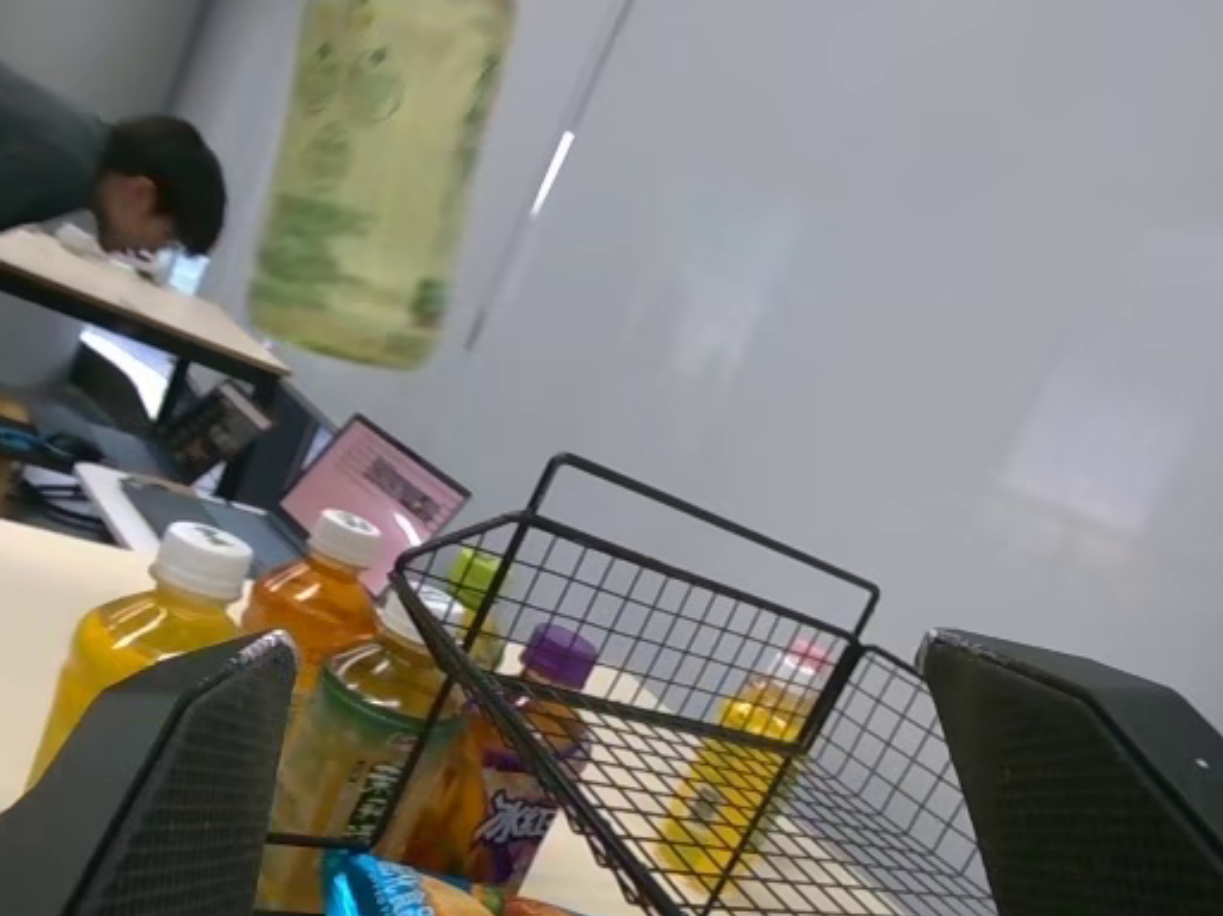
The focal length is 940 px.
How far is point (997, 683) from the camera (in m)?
0.088
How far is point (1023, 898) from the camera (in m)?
0.083
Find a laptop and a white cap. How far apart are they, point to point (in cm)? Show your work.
Laptop: pixel (365, 473), depth ≈ 143.7 cm
White cap: pixel (208, 564), depth ≈ 31.2 cm
Offset in the image plane ≈ 22.6 cm
Depth offset = 143.7 - 31.2 = 112.5 cm
Straight-line distance = √(offset in the image plane² + depth offset²) = √(22.6² + 112.5²) = 114.7 cm
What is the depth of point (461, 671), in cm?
27.0
